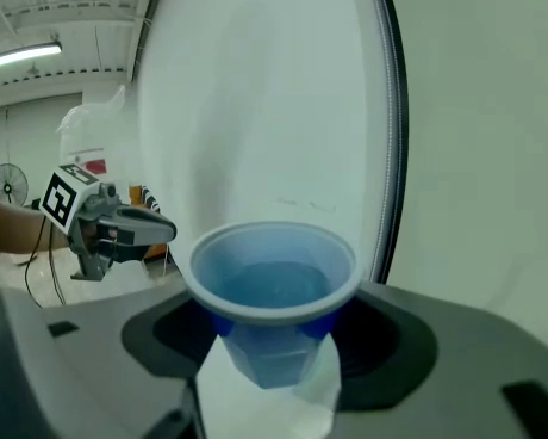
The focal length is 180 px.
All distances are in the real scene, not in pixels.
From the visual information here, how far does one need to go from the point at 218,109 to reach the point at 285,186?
0.28 meters

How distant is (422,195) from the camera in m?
0.26

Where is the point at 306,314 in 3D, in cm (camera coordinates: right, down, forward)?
(1.3, 3.8, 6.8)

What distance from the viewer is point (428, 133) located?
220mm

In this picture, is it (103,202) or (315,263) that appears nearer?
(315,263)

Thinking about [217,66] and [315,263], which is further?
[217,66]

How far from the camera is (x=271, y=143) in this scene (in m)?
0.29

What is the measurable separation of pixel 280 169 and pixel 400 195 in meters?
0.21

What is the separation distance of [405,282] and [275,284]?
0.35 metres

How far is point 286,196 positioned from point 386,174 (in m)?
0.16

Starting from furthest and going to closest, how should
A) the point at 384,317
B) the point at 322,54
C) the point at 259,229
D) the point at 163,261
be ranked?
1. the point at 163,261
2. the point at 322,54
3. the point at 259,229
4. the point at 384,317

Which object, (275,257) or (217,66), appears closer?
(275,257)

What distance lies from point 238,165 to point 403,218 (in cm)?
35.0

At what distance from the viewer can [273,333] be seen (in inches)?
2.95

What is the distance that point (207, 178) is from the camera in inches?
20.63

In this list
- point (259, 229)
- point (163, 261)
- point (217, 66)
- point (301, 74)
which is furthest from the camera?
point (163, 261)

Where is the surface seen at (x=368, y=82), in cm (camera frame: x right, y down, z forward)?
(11.0, -15.1, 15.5)

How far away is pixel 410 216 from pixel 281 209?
23.7 cm

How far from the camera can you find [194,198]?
668mm

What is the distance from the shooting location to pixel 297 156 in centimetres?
26.0

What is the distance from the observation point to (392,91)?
20.1cm

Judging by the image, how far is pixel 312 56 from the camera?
0.596 feet

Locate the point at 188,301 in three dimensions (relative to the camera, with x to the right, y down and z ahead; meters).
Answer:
(-0.040, 0.040, 0.079)
